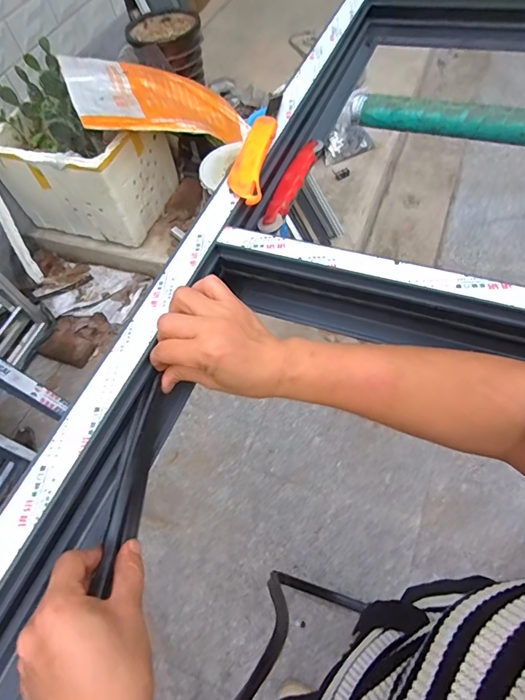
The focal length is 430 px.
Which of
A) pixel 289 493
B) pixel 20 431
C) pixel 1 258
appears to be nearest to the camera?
pixel 289 493

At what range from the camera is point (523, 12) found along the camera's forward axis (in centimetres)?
70.6

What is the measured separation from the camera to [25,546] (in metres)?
0.319

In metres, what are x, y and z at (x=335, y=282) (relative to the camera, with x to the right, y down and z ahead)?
(0.074, -0.068, 0.437)

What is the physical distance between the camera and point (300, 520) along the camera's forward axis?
137.4 centimetres

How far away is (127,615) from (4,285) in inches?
66.43

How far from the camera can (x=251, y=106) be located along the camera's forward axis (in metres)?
2.313

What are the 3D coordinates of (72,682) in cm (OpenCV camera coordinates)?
(-11.5, 20.1, 26.3)

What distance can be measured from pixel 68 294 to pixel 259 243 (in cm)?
167.3

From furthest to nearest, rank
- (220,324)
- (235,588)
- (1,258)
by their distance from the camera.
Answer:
1. (1,258)
2. (235,588)
3. (220,324)

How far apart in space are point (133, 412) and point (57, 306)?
168.6cm

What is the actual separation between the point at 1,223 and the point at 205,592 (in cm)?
162.8

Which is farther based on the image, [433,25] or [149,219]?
[149,219]

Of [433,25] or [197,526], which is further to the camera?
[197,526]

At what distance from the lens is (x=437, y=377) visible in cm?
34.9

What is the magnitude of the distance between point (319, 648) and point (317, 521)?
1.081 ft

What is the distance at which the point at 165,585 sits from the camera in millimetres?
1330

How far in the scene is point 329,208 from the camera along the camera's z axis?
1844 millimetres

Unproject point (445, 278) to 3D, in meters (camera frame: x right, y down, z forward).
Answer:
(0.166, -0.064, 0.394)

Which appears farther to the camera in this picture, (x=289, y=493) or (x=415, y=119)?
(x=289, y=493)

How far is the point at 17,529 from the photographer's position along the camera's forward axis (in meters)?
0.323

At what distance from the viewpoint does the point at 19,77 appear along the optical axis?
1.712 m

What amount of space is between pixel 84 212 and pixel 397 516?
1629 millimetres
